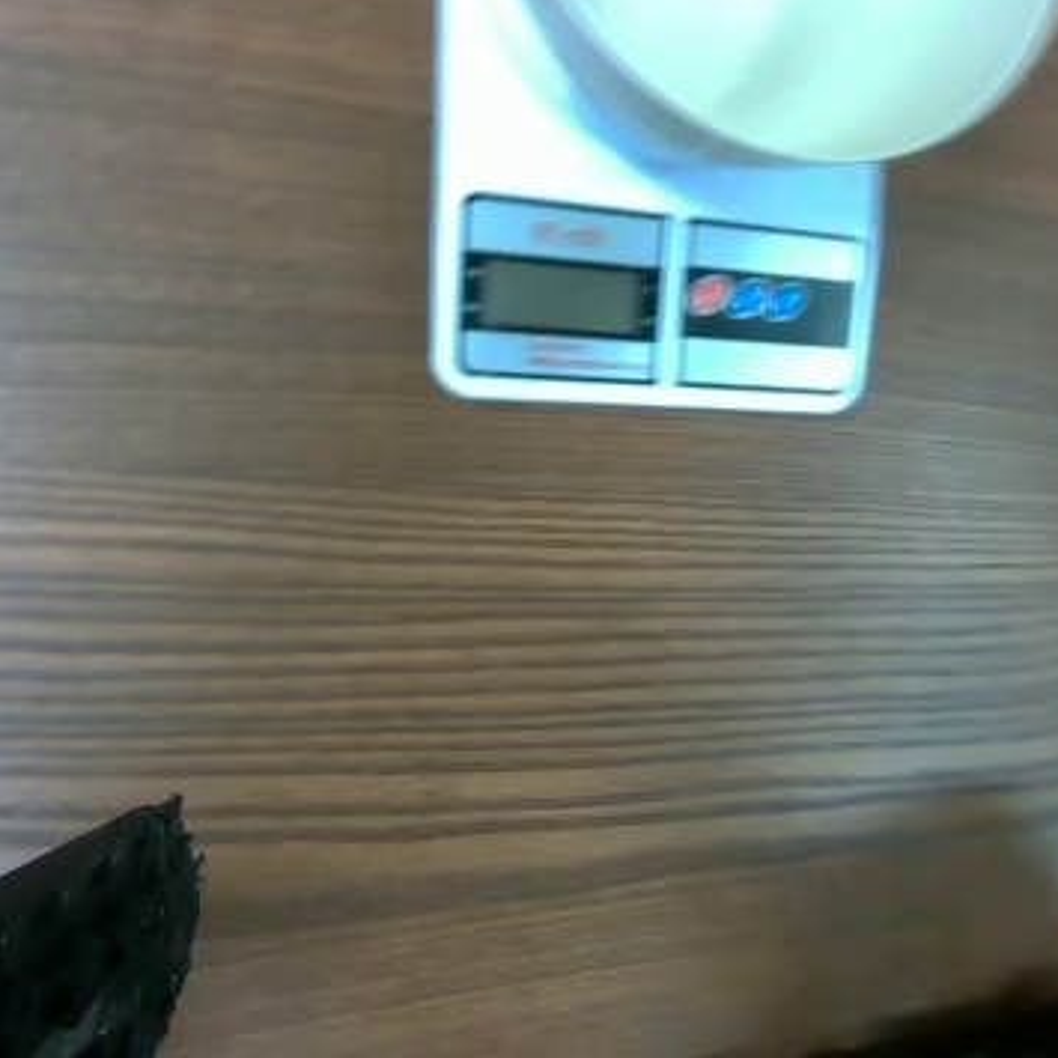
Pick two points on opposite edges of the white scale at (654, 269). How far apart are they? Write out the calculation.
Physical size ≈ 15.3 cm
Edges: (436, 189), (880, 208)
Size in pixels = √((880 - 436)² + (208 - 189)²) = 444 px
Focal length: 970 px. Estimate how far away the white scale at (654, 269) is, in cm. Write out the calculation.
Distance from the camera = focal length × physical size / size in pixels = 970 × 15.3 / 444 = 33.4 cm
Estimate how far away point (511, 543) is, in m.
0.330
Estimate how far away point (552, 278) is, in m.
0.306
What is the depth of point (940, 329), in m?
0.383
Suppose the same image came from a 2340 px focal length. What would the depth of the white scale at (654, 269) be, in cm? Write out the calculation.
Distance from the camera = focal length × physical size / size in pixels = 2340 × 15.3 / 444 = 80.6 cm
